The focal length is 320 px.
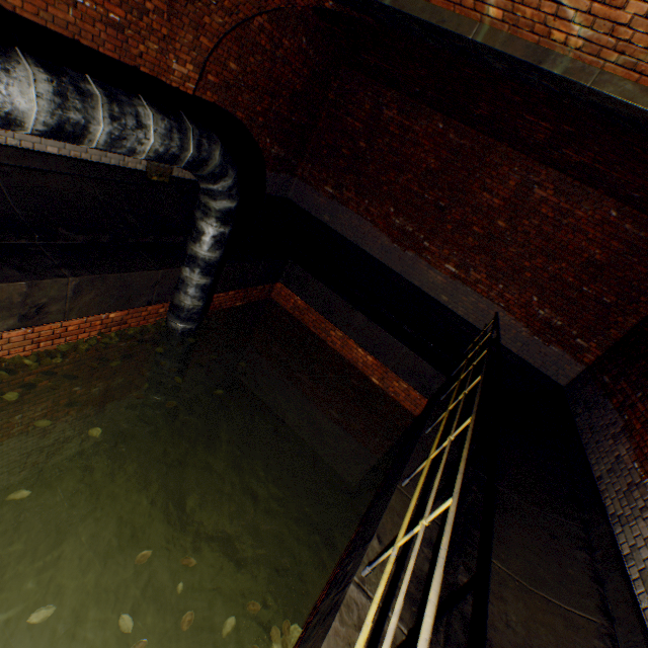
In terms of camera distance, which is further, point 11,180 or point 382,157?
point 382,157

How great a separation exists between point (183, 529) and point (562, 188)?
11.1 m

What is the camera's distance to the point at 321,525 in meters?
7.57

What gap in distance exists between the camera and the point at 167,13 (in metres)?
5.09

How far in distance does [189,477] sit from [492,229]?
9.48m

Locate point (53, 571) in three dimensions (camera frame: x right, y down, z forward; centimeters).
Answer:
(-462, 423, 553)

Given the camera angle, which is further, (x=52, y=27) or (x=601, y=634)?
(x=52, y=27)

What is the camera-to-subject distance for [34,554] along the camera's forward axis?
18.0ft

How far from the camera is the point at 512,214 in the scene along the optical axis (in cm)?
761

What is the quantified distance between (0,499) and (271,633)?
210 inches

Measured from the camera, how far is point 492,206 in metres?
7.77

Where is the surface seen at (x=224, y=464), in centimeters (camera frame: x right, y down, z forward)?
(-262, 369, 852)

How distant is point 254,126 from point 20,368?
265 inches

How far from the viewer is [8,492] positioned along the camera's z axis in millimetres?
5508

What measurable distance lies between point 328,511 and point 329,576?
4.25 m

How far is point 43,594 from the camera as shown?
5305mm

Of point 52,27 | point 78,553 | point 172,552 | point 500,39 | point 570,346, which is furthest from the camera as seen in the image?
point 570,346

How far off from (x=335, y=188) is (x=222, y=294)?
196 inches

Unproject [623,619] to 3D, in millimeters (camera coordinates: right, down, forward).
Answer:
(2839, 2800, 3074)

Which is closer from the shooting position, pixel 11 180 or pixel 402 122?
pixel 11 180

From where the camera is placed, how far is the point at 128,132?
322 cm

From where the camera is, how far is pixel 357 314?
758 centimetres

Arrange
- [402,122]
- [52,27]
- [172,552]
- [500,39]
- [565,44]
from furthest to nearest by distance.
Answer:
1. [402,122]
2. [172,552]
3. [52,27]
4. [500,39]
5. [565,44]
